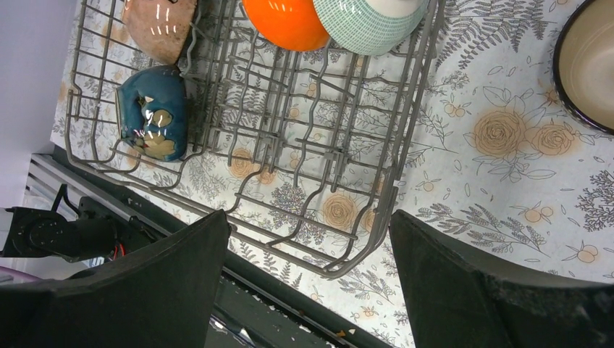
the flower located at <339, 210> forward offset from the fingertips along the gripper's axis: 11.3 centimeters.
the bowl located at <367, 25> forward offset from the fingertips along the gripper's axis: 18.0 centimeters.
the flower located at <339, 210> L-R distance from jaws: Right 3.4 centimeters.
